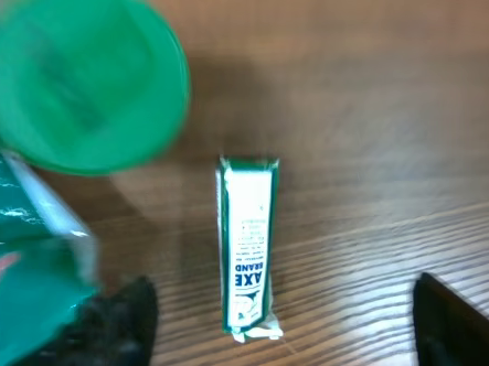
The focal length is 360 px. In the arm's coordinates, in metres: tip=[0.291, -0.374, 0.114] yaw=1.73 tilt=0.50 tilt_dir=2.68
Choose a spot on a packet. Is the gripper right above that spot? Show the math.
Packet: at (247, 176)
Going straight down, the gripper lands at: (224, 219)
Gap right in the picture ≈ 0.012 m
Gap up in the picture ≈ 0.023 m
Picture right, in the arm's axes = (cos(yaw), sin(yaw)) = (cos(1.73), sin(1.73)) = (-0.159, 0.987)
Picture up, in the arm's axes = (-sin(yaw), cos(yaw)) = (-0.987, -0.159)
Move = gap right * picture right + gap up * picture up = 0.012 * (-0.159, 0.987) + 0.023 * (-0.987, -0.159) = (-0.025, 0.008) m
New position = tip + move = (0.291, -0.374) + (-0.025, 0.008) = (0.266, -0.366) m
Distance to move = sqrt((-0.025)^2 + 0.008^2) = 0.026 m
Lined up (within 0.02 m)? 0.026 >= 0.02, so no
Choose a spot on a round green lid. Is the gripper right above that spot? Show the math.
Round green lid: at (73, 79)
Going straight down, the gripper lands at: (224, 219)
Gap right in the picture ≈ -0.060 m
Gap up in the picture ≈ 0.061 m
Picture right, in the arm's axes = (cos(yaw), sin(yaw)) = (cos(1.73), sin(1.73)) = (-0.159, 0.987)
Picture up, in the arm's axes = (-sin(yaw), cos(yaw)) = (-0.987, -0.159)
Move = gap right * picture right + gap up * picture up = -0.060 * (-0.159, 0.987) + 0.061 * (-0.987, -0.159) = (-0.051, -0.069) m
New position = tip + move = (0.291, -0.374) + (-0.051, -0.069) = (0.240, -0.443) m
Distance to move = sqrt((-0.051)^2 + (-0.069)^2) = 0.086 m
Lined up (within 0.02 m)? 0.086 >= 0.02, so no
